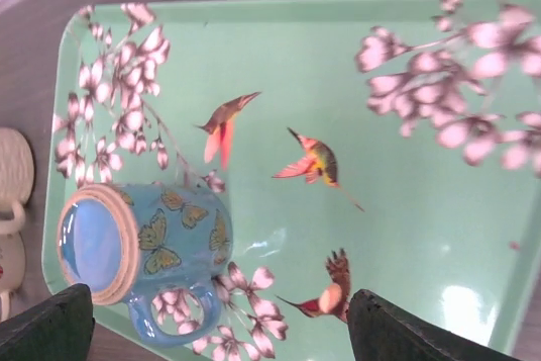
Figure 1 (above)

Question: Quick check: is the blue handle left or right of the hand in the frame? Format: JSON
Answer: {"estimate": "left"}

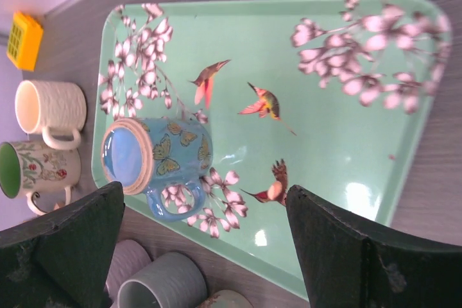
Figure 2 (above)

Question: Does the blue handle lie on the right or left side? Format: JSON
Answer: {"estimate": "left"}

